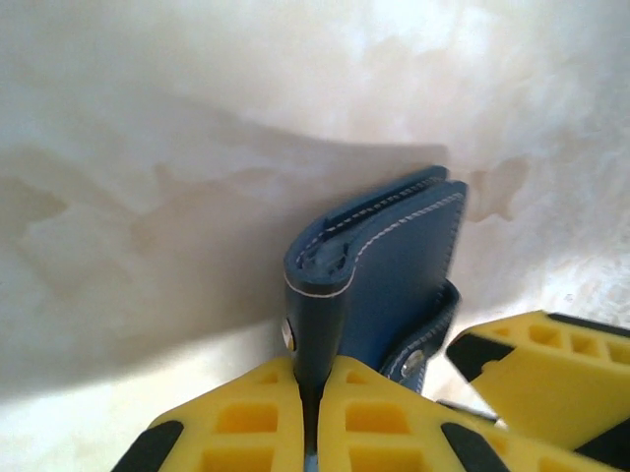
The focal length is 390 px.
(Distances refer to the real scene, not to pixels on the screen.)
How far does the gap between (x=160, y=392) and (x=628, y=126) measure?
244mm

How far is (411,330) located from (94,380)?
89 mm

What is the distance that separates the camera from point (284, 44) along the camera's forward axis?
79 millimetres

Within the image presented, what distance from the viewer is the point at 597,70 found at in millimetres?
155

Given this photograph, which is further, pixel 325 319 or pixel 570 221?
pixel 570 221

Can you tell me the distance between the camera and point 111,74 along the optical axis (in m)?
0.064

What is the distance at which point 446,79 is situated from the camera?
10.9cm

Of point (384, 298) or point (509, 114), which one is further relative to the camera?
point (509, 114)

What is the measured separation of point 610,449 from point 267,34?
6.54 inches

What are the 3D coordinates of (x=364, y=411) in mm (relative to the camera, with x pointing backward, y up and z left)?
(-70, -31, -10)

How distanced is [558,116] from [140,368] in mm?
172

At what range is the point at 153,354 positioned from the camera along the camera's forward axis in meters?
0.092

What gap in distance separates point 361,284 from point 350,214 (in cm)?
1.8

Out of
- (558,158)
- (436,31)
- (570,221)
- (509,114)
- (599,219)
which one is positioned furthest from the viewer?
(599,219)

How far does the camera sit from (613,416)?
0.409ft

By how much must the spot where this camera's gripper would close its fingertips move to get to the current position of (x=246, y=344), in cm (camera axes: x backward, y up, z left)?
(-1.4, 0.5, 1.8)

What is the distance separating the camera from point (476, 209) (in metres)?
0.147

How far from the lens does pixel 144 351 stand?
90mm

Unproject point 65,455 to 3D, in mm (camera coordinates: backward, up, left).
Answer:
(-89, -51, 57)

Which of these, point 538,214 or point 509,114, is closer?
point 509,114

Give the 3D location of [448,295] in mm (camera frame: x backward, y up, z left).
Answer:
(-133, -19, -48)

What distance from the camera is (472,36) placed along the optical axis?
10.8 cm

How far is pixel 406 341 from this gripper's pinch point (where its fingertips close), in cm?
3.7

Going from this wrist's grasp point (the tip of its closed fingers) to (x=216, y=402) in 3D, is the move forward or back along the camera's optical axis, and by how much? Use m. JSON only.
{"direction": "back", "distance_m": 0.024}

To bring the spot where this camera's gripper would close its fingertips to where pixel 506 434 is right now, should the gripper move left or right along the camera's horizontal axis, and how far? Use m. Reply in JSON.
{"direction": "right", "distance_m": 0.051}

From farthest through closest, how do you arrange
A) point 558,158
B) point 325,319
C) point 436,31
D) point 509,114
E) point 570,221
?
1. point 570,221
2. point 558,158
3. point 509,114
4. point 436,31
5. point 325,319

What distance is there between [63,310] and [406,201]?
0.271 ft
